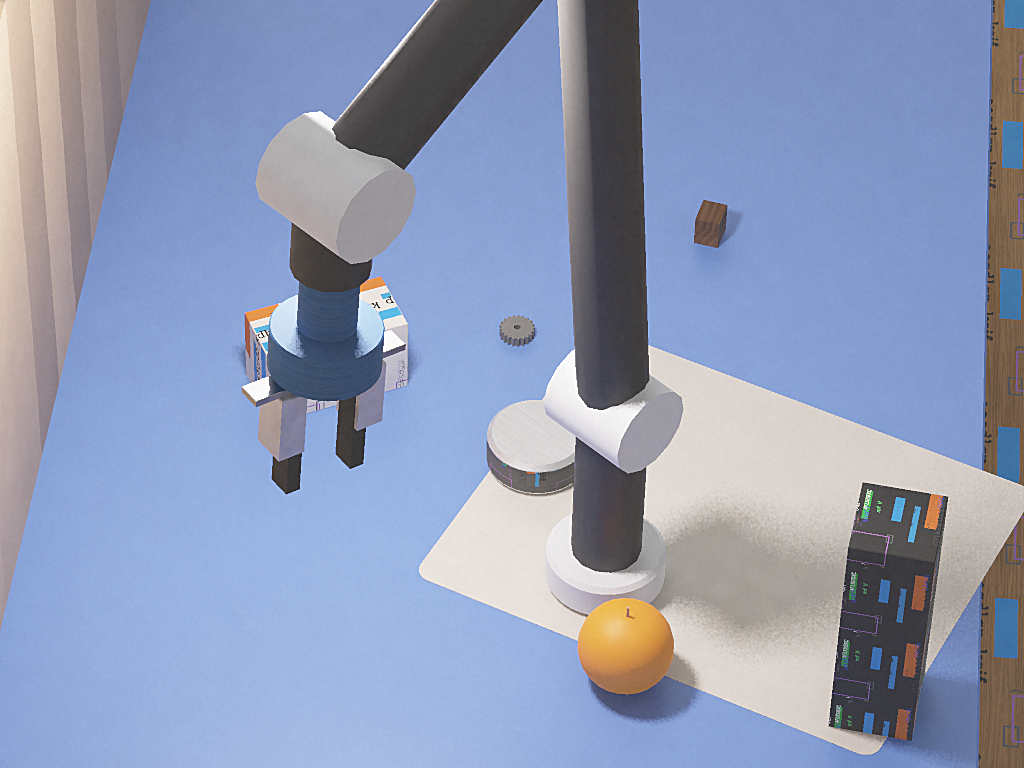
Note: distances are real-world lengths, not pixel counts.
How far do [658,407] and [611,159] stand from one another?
0.29m

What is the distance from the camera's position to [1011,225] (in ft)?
16.30

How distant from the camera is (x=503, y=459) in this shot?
3563mm

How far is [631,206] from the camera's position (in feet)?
10.42

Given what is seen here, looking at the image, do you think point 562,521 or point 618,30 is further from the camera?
point 562,521

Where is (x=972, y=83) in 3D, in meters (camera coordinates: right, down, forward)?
(0.430, -0.280, 3.968)

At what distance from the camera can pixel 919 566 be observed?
325.3 centimetres

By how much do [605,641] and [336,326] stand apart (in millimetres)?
499

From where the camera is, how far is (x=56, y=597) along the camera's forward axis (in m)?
3.49

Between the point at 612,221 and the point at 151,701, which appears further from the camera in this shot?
the point at 151,701

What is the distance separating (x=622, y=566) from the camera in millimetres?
3470

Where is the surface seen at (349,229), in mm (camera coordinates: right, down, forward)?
(-111, -106, 2904)

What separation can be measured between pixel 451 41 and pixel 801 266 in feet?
3.04

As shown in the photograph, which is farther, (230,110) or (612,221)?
(230,110)

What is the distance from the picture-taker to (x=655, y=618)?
3.39m

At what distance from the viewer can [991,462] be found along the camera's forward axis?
4.69m

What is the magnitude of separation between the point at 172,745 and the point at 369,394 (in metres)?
0.45
